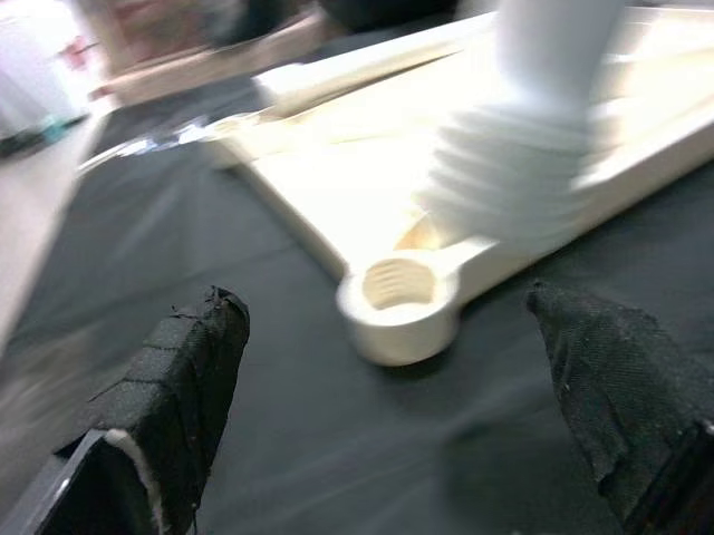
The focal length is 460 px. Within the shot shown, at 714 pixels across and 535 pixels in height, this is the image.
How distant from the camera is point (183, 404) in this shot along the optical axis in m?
0.071

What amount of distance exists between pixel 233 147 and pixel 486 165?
1.222ft

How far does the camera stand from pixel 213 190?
46.8cm

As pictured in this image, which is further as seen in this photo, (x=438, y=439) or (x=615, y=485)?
(x=438, y=439)

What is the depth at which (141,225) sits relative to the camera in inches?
17.51

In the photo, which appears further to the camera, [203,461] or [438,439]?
[438,439]

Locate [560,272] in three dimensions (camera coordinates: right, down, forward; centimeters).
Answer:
(12.1, 0.3, 27.2)

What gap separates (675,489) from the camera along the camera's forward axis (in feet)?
0.203

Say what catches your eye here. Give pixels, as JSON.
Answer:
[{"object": "round threaded socket", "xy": [398, 284]}]

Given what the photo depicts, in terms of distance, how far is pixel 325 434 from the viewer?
227 millimetres

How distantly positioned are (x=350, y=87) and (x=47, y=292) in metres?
0.357

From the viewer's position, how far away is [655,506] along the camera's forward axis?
65mm

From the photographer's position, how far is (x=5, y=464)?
259 mm

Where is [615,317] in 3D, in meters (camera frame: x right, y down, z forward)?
(0.045, 0.009, 0.078)

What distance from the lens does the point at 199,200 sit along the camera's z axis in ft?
1.504

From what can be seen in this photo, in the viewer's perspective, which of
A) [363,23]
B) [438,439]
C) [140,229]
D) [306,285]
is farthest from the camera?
[363,23]

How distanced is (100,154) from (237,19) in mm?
533

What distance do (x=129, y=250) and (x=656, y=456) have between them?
43.4cm
